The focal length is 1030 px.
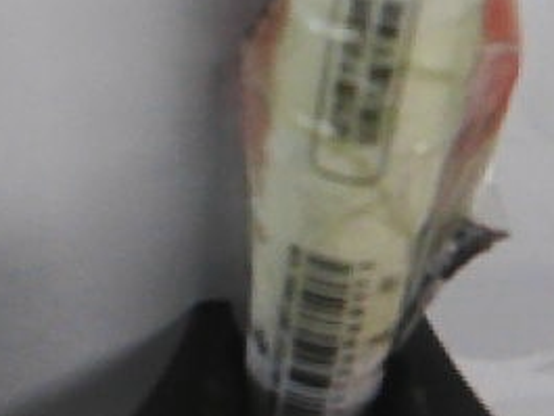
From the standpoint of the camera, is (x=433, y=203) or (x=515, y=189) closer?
(x=433, y=203)

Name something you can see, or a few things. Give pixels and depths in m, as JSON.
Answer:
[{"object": "marker", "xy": [371, 132], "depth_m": 0.074}]

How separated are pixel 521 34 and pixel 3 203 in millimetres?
55

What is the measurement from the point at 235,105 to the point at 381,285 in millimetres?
26

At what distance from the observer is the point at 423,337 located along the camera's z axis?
0.104 meters

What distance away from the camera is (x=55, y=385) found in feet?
0.388

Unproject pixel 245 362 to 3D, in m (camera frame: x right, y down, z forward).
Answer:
(-0.003, 0.015, 0.101)

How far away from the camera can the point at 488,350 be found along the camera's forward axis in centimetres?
12.5

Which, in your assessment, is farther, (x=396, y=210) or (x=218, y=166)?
(x=218, y=166)

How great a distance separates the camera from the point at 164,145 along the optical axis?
10.4cm

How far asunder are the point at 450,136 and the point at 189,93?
31mm

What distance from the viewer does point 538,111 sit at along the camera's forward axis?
0.109 m

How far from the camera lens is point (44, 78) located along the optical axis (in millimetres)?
99

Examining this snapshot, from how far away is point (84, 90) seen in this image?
0.100 meters

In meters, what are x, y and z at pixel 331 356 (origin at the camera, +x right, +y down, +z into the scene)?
(0.005, 0.013, 0.091)

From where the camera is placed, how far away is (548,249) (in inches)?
4.67

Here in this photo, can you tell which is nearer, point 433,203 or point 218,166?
point 433,203
